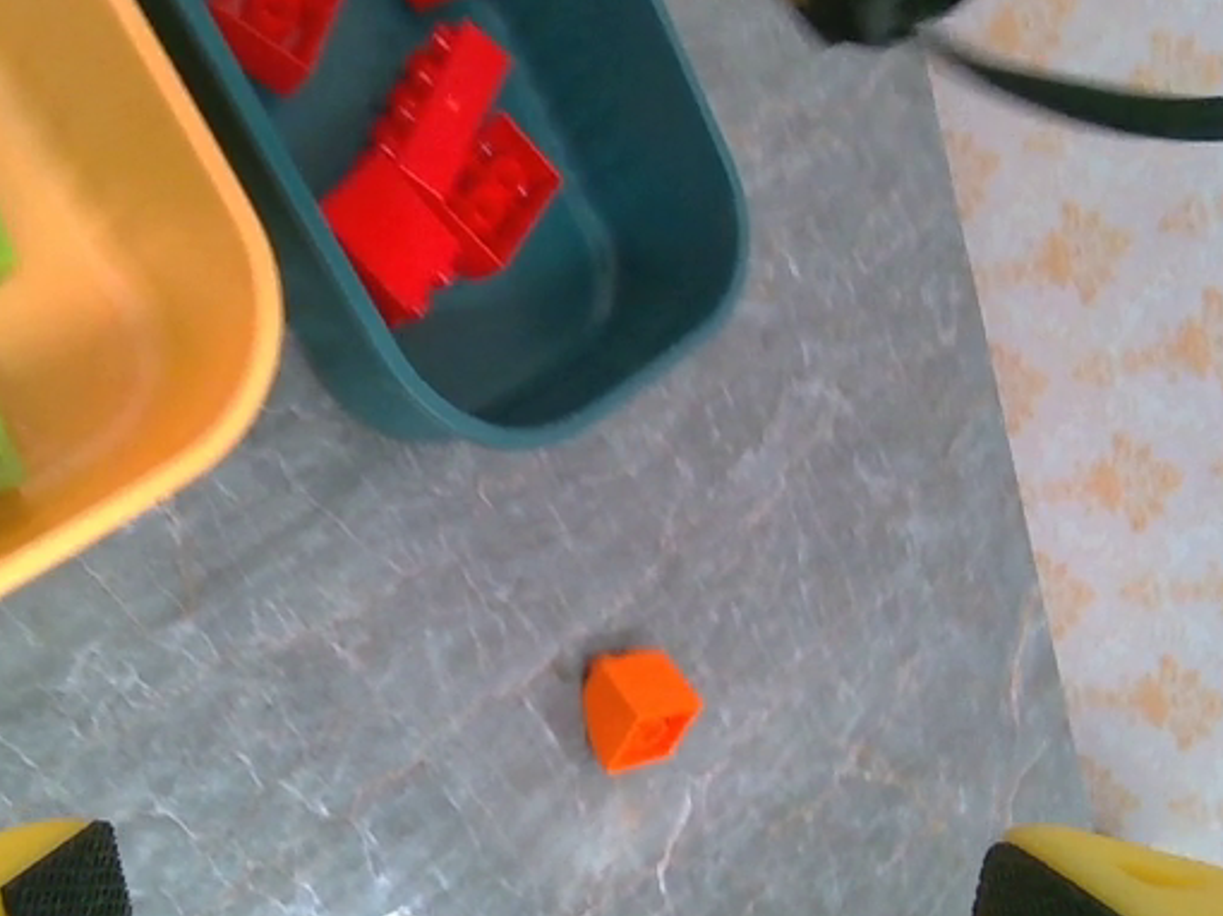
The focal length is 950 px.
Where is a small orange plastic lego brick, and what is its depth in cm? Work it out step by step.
Pixel: (641, 706)
Opposite edges: (586, 721), (695, 690)
Size in pixels = √((695 - 586)² + (721 - 690)²) = 113 px
True size ≈ 4.2 cm
Depth = focal length · true size / size in pixels = 950 · 4.2 / 113 = 35.3 cm
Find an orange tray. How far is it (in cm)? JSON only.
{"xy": [125, 348], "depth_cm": 26.5}
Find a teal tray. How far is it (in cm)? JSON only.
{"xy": [627, 274], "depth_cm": 36.7}
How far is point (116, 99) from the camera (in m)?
0.234
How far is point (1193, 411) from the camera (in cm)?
53.5
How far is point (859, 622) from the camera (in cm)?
45.8
